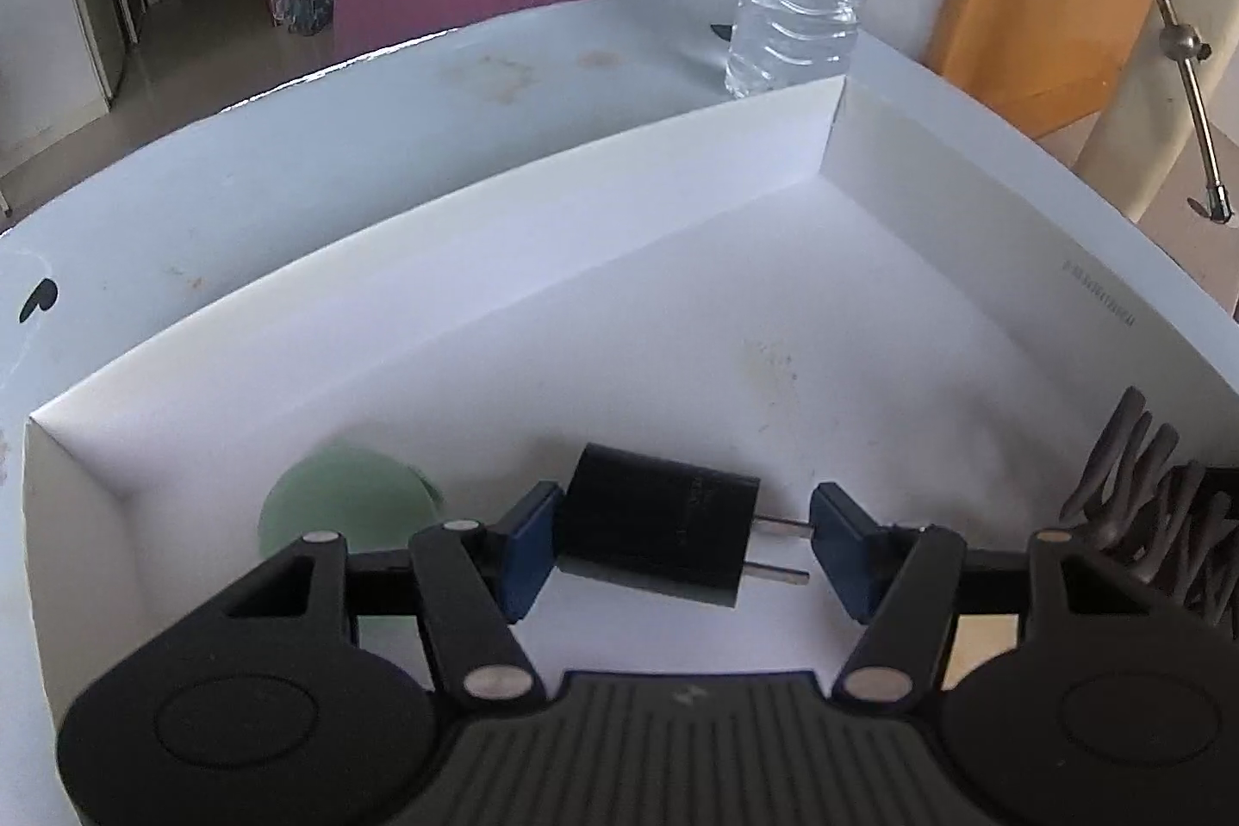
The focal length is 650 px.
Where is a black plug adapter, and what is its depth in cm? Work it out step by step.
Position in the image: (638, 521)
Edges: (672, 594), (698, 466)
Apparent size = √((698 − 672)² + (594 − 466)²) = 131 px
Physical size ≈ 3.1 cm
Distance = focal length × physical size ÷ apparent size = 650 × 3.1 ÷ 131 = 15.4 cm
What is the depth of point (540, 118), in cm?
27.6
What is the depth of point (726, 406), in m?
0.185
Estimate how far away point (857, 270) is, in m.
0.230
